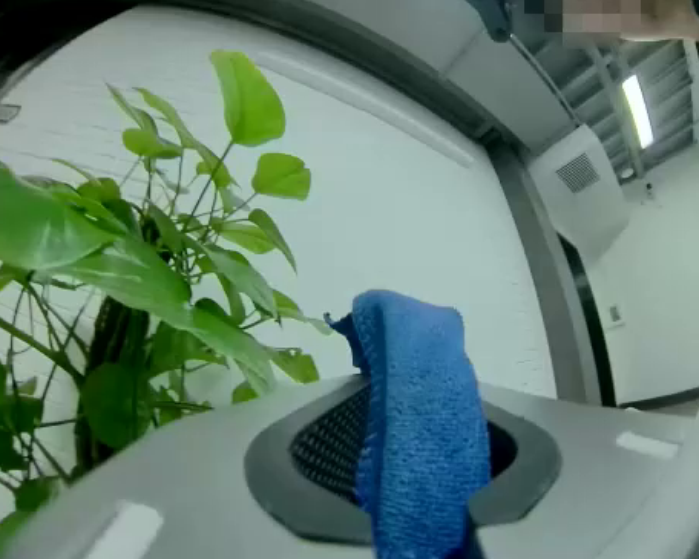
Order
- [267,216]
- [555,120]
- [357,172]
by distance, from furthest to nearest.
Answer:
[555,120], [357,172], [267,216]

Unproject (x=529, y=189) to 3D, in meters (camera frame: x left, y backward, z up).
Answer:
(-1.556, -1.546, 0.791)

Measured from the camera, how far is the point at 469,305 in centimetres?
102.4

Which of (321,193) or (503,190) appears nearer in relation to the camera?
(321,193)

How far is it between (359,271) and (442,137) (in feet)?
4.254

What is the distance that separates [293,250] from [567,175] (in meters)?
2.597

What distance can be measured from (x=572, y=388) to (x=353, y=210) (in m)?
1.685

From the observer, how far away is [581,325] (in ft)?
3.665

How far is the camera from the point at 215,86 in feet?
2.800

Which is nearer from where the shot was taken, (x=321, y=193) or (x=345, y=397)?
(x=345, y=397)

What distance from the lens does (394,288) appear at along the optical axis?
2.912ft

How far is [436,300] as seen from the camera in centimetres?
95.1

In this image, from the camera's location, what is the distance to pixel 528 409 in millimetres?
58

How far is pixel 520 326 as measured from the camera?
1137 mm

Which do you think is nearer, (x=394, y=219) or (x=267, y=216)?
(x=267, y=216)

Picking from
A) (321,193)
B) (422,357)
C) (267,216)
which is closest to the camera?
(422,357)

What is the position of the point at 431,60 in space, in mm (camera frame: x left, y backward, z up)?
(-509, -1143, 1540)

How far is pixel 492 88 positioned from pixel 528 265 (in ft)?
4.769

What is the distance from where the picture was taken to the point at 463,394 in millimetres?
68

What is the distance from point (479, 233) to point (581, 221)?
2314mm

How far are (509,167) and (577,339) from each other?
1.609 meters

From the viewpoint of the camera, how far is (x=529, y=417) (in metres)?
0.055

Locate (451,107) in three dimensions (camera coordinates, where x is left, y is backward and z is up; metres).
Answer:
(-0.935, -1.749, 1.680)
